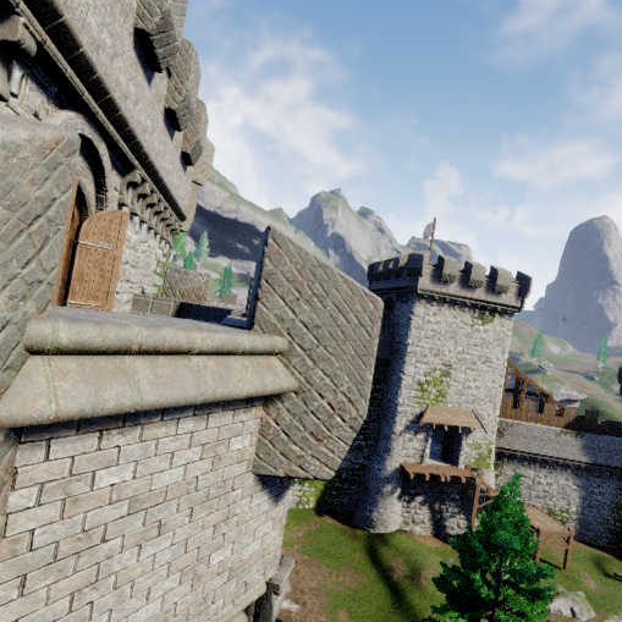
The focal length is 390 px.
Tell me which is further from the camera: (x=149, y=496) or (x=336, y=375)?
(x=336, y=375)

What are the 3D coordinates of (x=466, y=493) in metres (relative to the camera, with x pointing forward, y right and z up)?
(32.65, 13.31, -15.55)

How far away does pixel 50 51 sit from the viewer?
5.03 m

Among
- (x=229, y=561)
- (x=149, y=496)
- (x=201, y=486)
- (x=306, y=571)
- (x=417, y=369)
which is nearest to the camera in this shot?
(x=149, y=496)

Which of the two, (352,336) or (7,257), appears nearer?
(7,257)

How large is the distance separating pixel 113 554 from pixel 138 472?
0.51 m

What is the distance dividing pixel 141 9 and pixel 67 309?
725 centimetres

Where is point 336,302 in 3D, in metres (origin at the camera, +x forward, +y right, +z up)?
(3.70, 0.26, 0.08)

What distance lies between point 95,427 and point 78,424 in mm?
104

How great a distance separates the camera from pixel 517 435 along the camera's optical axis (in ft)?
116

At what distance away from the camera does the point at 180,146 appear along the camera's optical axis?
42.8 feet

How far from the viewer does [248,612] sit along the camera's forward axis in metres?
4.02

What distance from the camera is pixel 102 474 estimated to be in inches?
96.4

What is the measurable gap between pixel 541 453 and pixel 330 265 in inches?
1593

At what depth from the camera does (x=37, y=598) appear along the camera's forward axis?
7.36 ft

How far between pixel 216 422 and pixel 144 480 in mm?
646

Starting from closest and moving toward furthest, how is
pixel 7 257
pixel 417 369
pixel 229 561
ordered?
pixel 7 257 → pixel 229 561 → pixel 417 369

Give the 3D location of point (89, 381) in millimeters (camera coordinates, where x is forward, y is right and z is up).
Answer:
(2185, -1185, -385)

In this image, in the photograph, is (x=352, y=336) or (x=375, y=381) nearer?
(x=352, y=336)

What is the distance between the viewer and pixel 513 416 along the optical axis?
36.2 meters

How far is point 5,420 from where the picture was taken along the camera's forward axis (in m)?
1.83

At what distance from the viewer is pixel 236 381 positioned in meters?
3.04

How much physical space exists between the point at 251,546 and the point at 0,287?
3176mm
